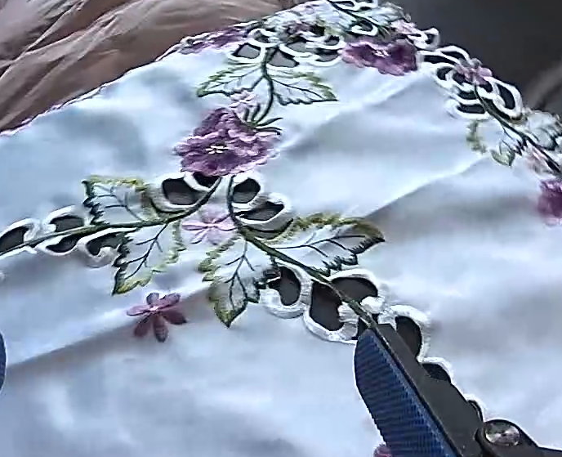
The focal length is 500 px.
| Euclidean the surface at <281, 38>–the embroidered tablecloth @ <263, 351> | 26 centimetres |
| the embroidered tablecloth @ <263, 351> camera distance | 22 centimetres |
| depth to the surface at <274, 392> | 21 centimetres |
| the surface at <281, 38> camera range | 39 centimetres |
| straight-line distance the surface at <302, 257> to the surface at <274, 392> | 7 centimetres |
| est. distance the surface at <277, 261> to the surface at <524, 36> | 31 centimetres |
